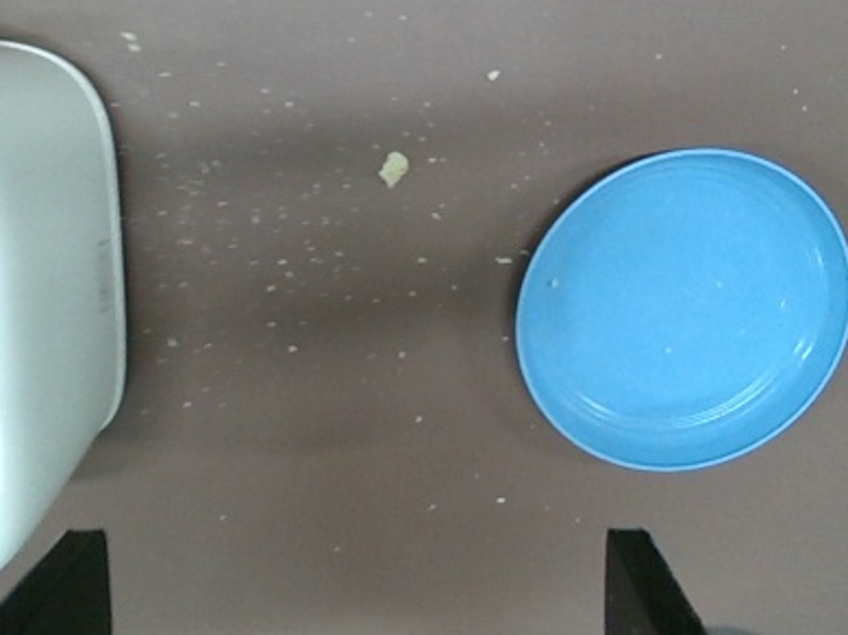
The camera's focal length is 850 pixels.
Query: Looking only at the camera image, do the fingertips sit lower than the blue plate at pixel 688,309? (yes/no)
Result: yes
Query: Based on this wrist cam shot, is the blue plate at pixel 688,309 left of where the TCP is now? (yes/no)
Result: no
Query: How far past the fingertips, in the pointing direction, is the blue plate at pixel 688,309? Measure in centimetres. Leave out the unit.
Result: 33.9
